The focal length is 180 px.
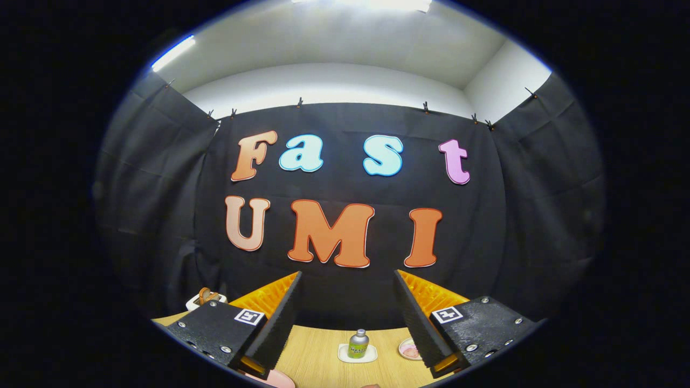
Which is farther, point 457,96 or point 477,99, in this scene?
point 457,96

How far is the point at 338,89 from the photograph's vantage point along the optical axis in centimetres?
114.8

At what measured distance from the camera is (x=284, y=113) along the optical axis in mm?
828

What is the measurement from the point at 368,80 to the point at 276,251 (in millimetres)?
1625

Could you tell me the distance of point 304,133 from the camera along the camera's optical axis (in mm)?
796

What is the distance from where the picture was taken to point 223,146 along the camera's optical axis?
810mm

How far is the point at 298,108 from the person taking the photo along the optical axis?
83.0 centimetres

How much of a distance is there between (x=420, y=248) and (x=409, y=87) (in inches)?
59.42

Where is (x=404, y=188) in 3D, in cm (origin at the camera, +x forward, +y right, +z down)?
(72.5, 23.3, -6.0)

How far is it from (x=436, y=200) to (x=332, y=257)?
52.7 centimetres

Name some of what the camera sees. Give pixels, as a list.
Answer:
- small green can (358, 344)

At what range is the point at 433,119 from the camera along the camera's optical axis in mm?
777

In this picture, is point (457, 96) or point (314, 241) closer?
point (314, 241)

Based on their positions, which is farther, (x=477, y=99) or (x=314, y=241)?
(x=477, y=99)

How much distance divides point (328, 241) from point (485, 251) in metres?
0.777

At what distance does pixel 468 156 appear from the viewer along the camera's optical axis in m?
0.734

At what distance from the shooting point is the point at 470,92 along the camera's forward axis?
45.31 inches

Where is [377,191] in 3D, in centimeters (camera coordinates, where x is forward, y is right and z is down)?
(73.0, 11.6, -4.9)
